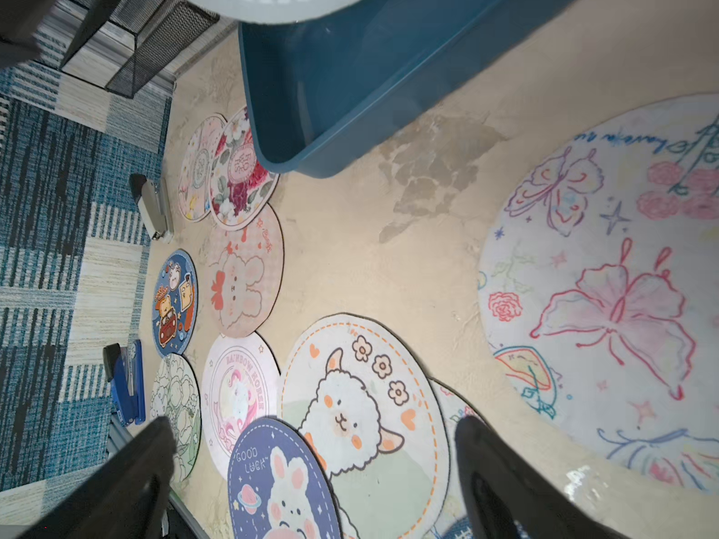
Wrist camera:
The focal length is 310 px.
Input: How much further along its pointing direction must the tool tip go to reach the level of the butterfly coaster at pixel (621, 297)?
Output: Around 8.4 cm
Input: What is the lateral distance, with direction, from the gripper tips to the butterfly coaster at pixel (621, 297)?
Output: 17.0 cm to the right
